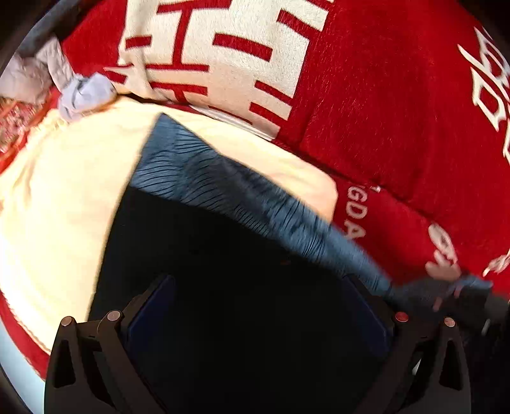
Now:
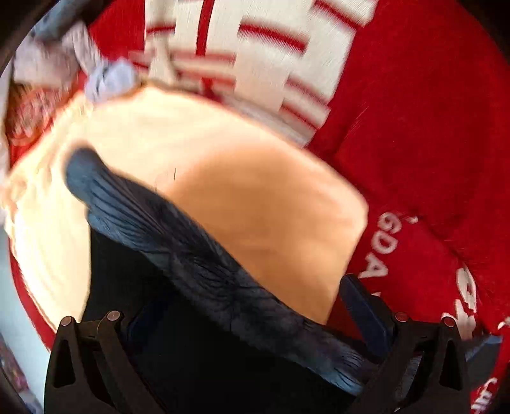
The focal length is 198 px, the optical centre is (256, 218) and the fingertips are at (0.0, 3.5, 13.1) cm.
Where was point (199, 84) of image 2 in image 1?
[173, 94]
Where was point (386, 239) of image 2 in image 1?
[357, 206]
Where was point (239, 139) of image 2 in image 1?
[215, 140]
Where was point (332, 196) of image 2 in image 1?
[303, 178]
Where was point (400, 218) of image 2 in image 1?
[365, 189]
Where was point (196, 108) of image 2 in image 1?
[171, 116]
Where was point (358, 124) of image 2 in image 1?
[317, 115]
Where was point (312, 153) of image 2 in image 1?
[279, 145]
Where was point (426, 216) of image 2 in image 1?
[387, 185]
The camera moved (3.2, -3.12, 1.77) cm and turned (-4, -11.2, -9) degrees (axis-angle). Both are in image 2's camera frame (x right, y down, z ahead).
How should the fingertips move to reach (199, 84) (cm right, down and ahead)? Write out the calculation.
In image 1: (173, 94)
Lens distortion: too large to triangulate
Depth ~ 23.2 cm
Right of the camera ~ -8.4 cm
Down from the camera ~ -19.6 cm
From the fingertips = (right, down, depth) - fingertips = (-8.4, -19.6, 23.2) - (0.0, 3.5, 13.1) = (-8.4, -23.1, 10.1) cm
Would closing now pinch that exact spot? no
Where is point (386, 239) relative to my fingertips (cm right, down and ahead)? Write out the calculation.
In image 1: (357, 206)
Lens distortion: too large to triangulate
Depth ~ 20.3 cm
Right of the camera ~ 15.9 cm
Down from the camera ~ 2.6 cm
From the fingertips = (right, down, depth) - fingertips = (15.9, 2.6, 20.3) - (0.0, 3.5, 13.1) = (15.9, -0.9, 7.2) cm
Would closing now pinch that exact spot? no
